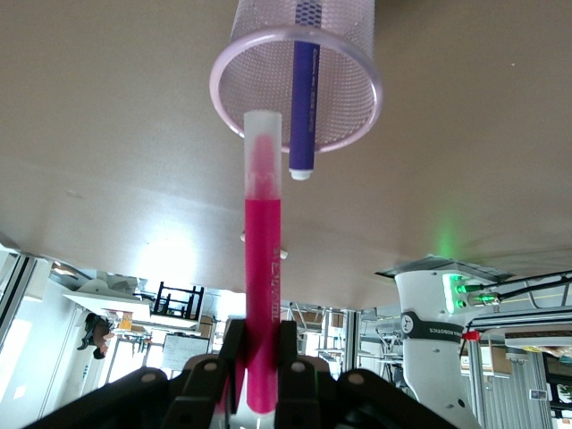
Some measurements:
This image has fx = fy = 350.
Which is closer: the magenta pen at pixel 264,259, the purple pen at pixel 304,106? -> I'd say the magenta pen.
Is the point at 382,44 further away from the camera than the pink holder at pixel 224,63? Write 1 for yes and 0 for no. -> 1
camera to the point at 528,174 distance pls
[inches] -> Close to 14.6 inches.
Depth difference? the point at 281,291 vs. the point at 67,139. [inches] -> 28.4 inches farther.
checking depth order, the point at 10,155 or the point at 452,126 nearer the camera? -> The point at 452,126, it seems.
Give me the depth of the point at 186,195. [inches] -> Approximately 20.7 inches.
